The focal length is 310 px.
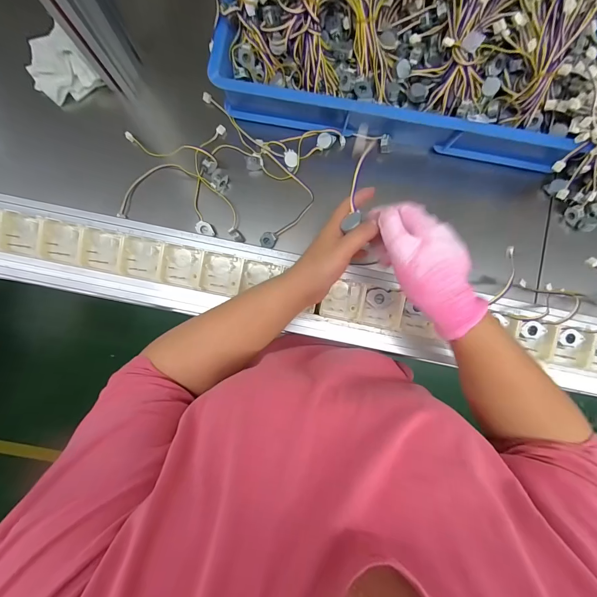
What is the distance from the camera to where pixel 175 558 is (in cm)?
15.7

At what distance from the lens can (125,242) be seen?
384mm

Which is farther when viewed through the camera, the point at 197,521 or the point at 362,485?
the point at 362,485

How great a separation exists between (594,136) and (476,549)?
0.550 m

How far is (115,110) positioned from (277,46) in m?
0.340

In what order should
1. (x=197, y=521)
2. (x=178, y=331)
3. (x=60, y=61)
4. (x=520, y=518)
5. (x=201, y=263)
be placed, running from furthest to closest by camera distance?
(x=60, y=61)
(x=201, y=263)
(x=178, y=331)
(x=520, y=518)
(x=197, y=521)

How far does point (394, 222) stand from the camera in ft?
0.928

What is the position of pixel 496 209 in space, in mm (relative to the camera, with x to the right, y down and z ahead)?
(393, -177, 616)

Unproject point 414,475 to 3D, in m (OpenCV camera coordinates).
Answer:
(0.080, 0.122, 0.214)

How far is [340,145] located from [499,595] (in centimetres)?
57.3

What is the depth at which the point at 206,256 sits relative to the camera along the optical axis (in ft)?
1.284

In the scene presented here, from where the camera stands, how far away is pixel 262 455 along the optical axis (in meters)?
0.206

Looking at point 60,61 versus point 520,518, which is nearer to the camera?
point 520,518

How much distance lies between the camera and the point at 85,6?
1.337 feet

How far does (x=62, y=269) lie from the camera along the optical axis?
400 millimetres

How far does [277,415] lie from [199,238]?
26.2 centimetres

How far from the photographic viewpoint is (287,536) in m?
0.172

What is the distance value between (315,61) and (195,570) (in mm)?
568

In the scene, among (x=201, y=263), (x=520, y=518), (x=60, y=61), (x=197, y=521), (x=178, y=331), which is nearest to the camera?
(x=197, y=521)

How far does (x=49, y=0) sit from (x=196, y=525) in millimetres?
585

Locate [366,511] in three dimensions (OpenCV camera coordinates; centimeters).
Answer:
(4.2, 13.2, 19.3)

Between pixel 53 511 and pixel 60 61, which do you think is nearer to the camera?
pixel 53 511

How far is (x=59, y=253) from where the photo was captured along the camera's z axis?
39.2cm
